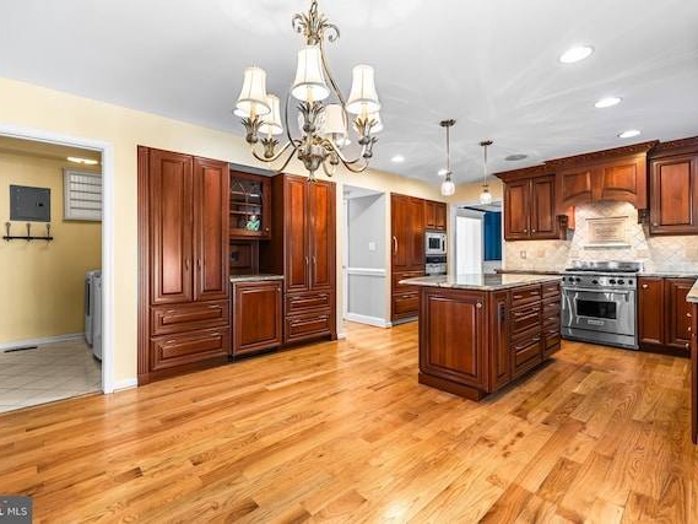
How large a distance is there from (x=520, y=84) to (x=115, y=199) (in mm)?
3395

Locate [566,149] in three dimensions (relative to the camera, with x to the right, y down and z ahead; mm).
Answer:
(2676, -1394, 4504)

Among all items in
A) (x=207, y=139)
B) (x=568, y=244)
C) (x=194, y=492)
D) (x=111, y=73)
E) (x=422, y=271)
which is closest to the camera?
(x=194, y=492)

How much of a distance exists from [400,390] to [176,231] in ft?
8.19

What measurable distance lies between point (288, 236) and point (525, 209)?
3.57 m

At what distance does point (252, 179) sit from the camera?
172 inches

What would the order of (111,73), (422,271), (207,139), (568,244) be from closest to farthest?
1. (111,73)
2. (207,139)
3. (568,244)
4. (422,271)

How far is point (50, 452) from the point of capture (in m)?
2.04

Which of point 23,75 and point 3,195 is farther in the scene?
point 3,195

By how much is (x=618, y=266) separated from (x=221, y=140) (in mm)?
5139

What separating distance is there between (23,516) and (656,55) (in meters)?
4.31

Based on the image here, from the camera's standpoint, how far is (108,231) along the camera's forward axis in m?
2.97

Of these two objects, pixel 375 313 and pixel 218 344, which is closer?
pixel 218 344

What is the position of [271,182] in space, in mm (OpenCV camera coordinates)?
(-975, -1000, 4471)

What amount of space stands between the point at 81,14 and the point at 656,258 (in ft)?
20.0

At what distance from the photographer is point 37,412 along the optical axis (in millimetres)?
2541

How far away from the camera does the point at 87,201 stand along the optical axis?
4.82m

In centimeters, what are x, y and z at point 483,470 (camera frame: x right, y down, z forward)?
(71, 110, 192)

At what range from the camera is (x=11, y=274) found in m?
4.33

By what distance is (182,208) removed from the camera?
3378 millimetres

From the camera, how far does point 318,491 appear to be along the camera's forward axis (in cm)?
173

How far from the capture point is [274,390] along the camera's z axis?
300 centimetres

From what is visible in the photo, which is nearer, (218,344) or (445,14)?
(445,14)
